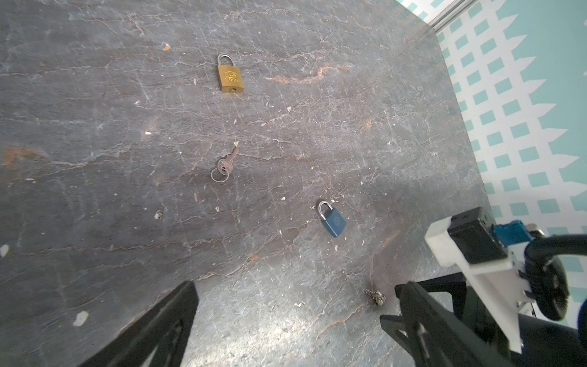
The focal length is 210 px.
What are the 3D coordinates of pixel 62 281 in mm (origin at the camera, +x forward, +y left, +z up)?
(136, 155, -65)

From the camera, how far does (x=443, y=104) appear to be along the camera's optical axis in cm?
53.7

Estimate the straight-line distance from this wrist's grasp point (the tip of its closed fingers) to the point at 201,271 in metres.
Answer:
0.118

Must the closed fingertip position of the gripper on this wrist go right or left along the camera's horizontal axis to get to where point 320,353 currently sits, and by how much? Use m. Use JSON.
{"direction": "right", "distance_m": 0.025}

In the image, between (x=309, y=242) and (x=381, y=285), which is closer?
(x=309, y=242)

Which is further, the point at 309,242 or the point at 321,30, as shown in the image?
the point at 321,30

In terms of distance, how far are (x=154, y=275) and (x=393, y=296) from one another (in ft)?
0.933

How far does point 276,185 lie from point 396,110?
310 mm

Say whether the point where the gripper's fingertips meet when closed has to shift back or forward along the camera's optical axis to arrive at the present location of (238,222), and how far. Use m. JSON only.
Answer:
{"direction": "forward", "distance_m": 0.108}

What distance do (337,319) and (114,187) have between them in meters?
0.246

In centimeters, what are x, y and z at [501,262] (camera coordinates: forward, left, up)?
(15.0, -15.0, -5.9)

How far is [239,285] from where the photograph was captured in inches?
7.42

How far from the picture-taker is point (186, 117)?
201 millimetres

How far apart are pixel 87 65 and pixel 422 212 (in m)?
0.470

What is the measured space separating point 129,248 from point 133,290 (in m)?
0.029

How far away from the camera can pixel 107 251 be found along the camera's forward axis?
0.150 metres

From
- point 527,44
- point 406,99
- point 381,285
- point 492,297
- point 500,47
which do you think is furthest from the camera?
point 500,47

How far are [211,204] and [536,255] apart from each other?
0.842 ft

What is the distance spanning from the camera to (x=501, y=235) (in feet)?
0.518

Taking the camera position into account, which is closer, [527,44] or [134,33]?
[134,33]

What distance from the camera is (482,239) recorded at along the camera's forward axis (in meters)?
0.154

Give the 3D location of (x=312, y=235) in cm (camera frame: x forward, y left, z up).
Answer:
(24.1, -1.9, -6.4)

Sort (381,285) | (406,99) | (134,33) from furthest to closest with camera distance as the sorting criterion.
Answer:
(406,99)
(381,285)
(134,33)

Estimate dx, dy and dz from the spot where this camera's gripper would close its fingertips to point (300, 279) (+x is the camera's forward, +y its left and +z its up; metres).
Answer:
(0.126, -0.005, -0.051)

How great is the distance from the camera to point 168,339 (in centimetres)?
8.0

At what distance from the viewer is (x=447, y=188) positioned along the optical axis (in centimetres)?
43.5

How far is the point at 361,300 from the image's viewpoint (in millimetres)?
253
